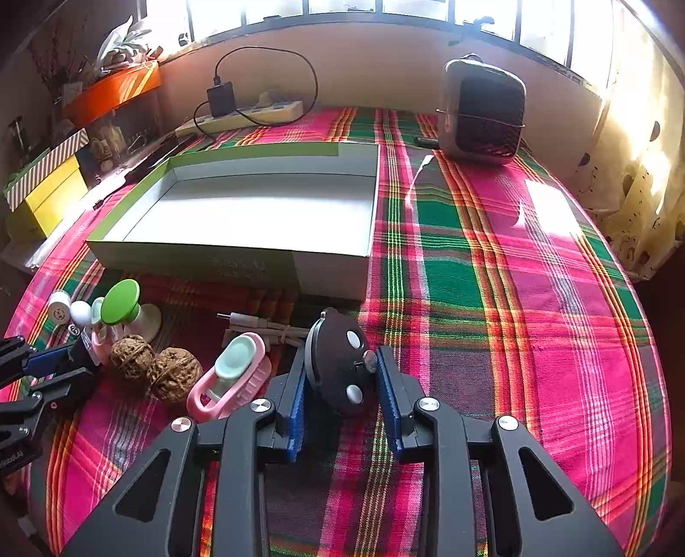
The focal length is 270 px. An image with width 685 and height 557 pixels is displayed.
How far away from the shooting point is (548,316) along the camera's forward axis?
5.47 inches

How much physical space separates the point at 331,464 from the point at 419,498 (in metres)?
0.042

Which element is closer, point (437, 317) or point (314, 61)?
point (437, 317)

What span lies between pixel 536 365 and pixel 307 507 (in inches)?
5.56

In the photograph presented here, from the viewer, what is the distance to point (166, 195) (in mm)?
244

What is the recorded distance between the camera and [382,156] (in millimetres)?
283

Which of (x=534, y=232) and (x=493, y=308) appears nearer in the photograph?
(x=493, y=308)

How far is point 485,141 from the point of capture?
256 mm

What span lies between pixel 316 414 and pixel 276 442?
1.85 inches

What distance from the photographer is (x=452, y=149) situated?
0.903 feet

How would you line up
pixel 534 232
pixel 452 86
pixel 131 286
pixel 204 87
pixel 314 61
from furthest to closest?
pixel 204 87 > pixel 314 61 > pixel 452 86 > pixel 534 232 > pixel 131 286

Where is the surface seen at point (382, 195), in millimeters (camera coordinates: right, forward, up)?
(35, 224, 73)

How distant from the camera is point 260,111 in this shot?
385 mm

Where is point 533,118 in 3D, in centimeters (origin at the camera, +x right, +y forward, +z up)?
(41.1, 38.3, 35.0)

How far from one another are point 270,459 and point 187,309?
0.393 feet

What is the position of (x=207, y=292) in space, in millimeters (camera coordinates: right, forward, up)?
(-87, 155, -9)

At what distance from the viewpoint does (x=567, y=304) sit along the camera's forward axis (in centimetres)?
14.4

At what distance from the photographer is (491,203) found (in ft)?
0.735

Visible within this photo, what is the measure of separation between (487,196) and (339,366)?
0.231m

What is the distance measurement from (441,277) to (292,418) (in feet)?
0.412

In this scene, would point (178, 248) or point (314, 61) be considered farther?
point (314, 61)

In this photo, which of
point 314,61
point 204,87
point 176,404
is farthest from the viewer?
point 204,87

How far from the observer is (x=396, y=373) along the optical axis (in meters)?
0.095
